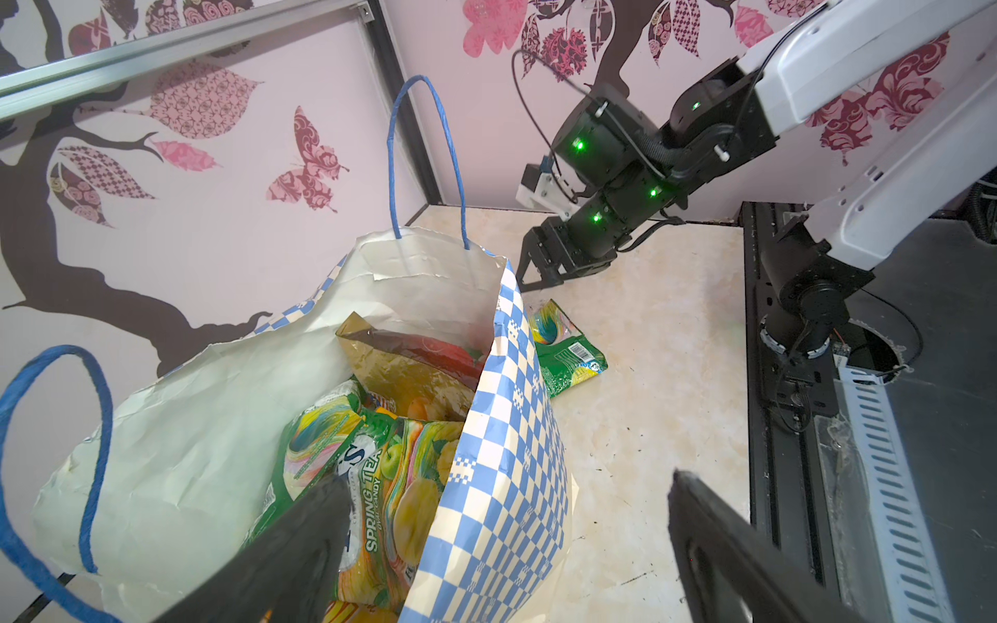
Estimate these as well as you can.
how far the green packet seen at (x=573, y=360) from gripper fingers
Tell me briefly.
I estimate 0.39 meters.
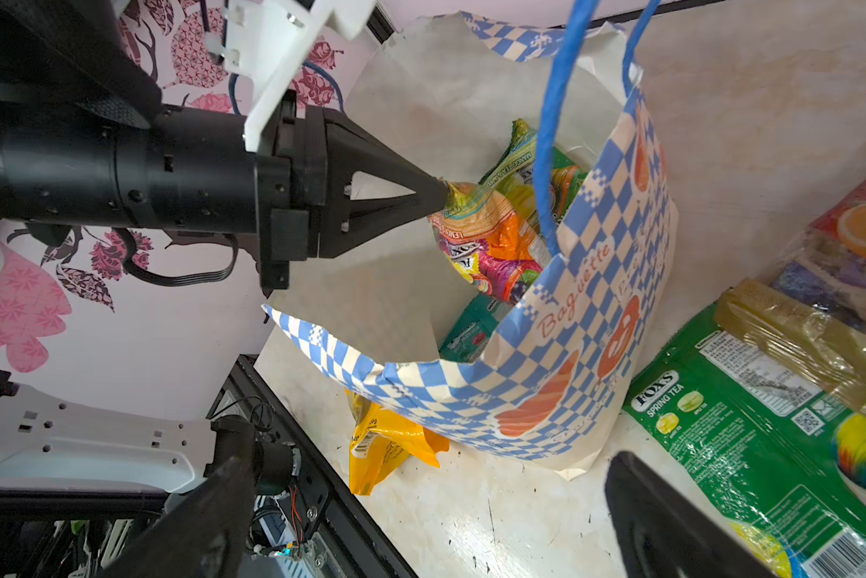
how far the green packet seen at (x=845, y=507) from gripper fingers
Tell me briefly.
I estimate 0.30 meters.
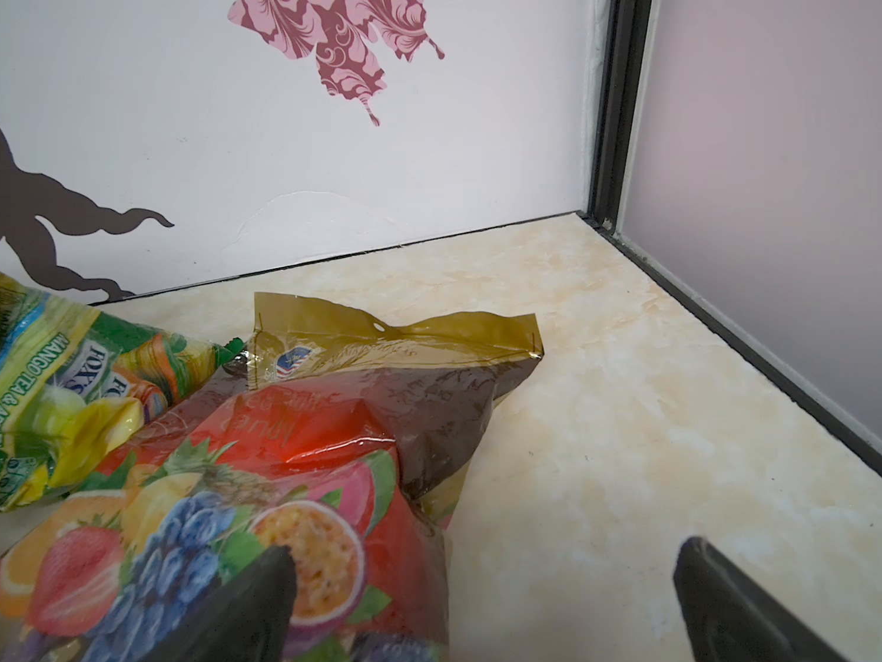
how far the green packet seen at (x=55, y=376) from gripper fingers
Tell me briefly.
I estimate 0.23 meters.
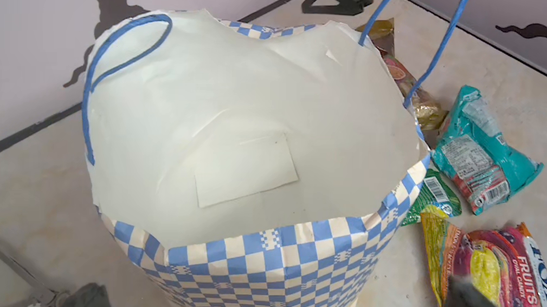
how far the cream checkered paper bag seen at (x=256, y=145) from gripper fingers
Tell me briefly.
I estimate 0.43 meters.
